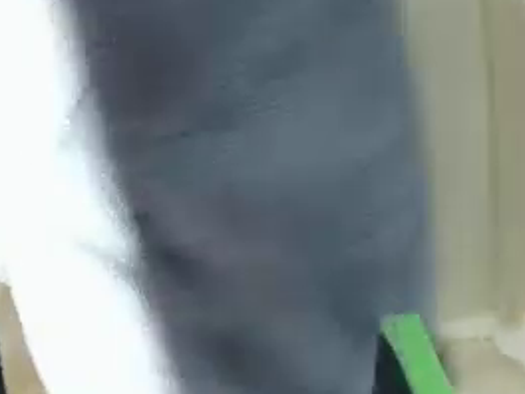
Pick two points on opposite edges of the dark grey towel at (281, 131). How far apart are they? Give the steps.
Actual size ~ 8.9 cm
Endpoints: (108, 144), (415, 122)
Size in the image = sqrt((415 - 108)**2 + (144 - 122)**2) = 308 px
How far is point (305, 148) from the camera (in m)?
0.192
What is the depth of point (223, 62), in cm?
18.5
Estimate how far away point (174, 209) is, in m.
0.199
